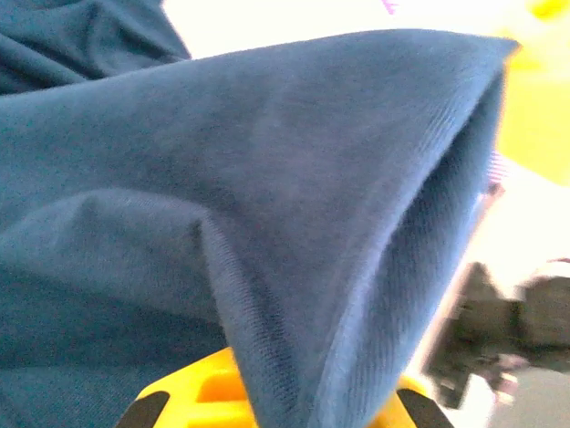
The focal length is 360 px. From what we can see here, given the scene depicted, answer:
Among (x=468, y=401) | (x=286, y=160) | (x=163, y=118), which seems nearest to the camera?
(x=286, y=160)

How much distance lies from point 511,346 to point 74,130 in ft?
1.46

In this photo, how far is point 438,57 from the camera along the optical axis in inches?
2.72

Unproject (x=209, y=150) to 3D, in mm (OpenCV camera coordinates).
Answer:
(-20, -17, 95)

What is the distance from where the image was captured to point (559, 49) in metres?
0.08

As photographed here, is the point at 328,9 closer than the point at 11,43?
No

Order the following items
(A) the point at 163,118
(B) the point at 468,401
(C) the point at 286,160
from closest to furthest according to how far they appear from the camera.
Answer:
1. (C) the point at 286,160
2. (A) the point at 163,118
3. (B) the point at 468,401

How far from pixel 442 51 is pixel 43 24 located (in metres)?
0.26

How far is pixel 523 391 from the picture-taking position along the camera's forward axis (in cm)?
50.4

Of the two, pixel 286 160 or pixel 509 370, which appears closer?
pixel 286 160

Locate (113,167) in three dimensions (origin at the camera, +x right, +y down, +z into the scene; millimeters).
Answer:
(-53, -14, 110)

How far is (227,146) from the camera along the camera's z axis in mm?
92

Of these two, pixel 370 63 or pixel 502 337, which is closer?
pixel 370 63

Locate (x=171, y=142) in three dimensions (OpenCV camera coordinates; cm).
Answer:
(-3.2, -2.0, 10.1)

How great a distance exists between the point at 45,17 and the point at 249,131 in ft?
0.75

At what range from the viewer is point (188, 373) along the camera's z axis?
0.07m

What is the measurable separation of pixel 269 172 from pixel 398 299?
4.0 cm

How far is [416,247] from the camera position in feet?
0.20

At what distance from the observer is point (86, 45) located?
0.788ft

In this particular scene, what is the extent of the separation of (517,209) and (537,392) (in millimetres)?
303

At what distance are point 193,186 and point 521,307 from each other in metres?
0.40

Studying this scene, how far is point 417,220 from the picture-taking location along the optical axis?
0.06 meters

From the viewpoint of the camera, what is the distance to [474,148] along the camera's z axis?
6.3 centimetres
